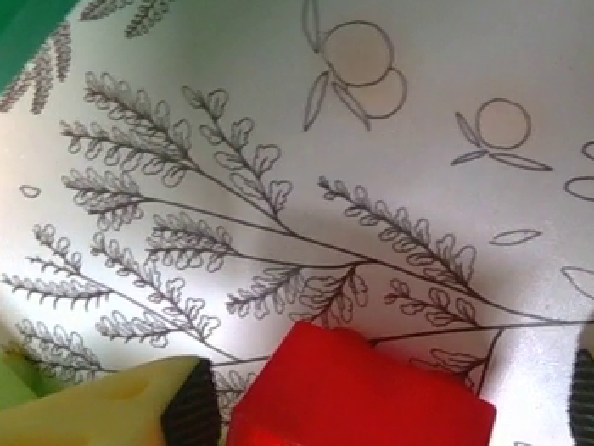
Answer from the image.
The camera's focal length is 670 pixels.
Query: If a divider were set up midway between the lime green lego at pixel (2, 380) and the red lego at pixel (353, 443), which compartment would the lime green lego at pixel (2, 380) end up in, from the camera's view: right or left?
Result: left
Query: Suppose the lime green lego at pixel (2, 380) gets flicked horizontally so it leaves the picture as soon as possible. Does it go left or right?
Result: left
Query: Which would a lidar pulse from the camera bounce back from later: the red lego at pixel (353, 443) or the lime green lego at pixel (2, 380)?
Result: the lime green lego
